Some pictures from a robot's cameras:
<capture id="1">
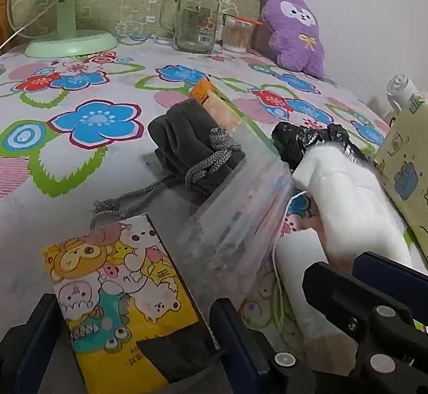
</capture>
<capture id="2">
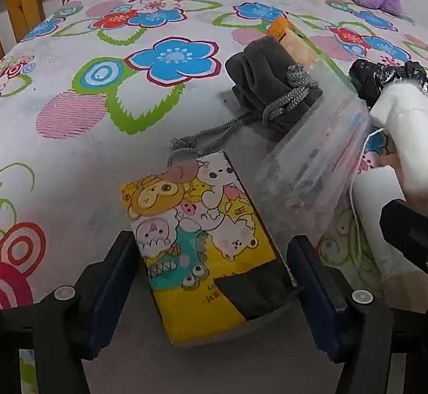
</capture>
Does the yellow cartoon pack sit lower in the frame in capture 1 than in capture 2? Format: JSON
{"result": "yes"}
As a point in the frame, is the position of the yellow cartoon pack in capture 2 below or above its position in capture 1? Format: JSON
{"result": "above"}
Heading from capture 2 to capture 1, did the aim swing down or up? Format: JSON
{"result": "up"}
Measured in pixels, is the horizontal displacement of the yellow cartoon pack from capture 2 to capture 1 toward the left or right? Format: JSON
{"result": "left"}
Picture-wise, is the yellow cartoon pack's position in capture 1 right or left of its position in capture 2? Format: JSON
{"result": "left"}
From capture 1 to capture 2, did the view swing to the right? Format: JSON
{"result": "no"}
